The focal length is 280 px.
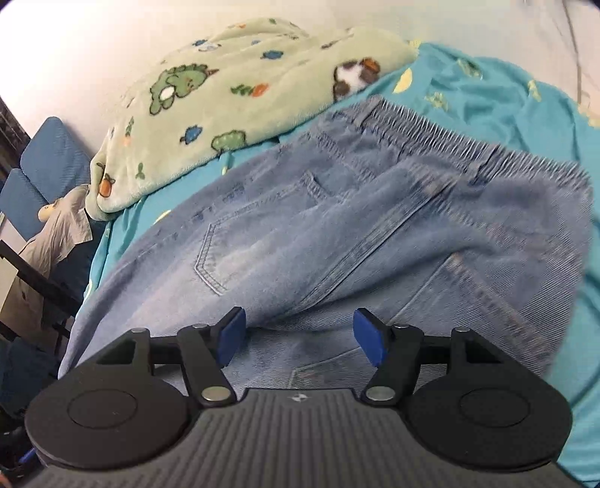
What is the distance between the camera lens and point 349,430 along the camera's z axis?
4.6 centimetres

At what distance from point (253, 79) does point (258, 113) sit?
11.3 cm

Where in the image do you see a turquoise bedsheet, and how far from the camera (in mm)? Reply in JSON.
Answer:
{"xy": [488, 90], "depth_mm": 267}

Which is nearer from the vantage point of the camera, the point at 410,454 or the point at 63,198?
the point at 410,454

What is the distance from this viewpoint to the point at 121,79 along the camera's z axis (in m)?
0.81

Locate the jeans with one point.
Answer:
(375, 240)

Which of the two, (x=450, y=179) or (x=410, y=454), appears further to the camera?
(x=450, y=179)

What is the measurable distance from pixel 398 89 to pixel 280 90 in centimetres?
21.6

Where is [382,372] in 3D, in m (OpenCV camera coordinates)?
(0.021, 0.033, 0.065)

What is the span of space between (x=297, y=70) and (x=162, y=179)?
354mm

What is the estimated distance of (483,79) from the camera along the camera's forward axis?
0.28m

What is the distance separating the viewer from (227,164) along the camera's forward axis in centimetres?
45.7

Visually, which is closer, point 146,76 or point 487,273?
point 487,273

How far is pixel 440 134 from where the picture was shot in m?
0.23

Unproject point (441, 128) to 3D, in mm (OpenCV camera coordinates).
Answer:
(138, -114, 233)

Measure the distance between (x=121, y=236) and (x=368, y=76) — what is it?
1.922ft

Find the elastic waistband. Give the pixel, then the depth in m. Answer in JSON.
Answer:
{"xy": [443, 131], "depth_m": 0.230}

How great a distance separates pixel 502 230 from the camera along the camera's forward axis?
0.15 metres

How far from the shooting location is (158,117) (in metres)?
0.53

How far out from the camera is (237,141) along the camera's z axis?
0.47 metres
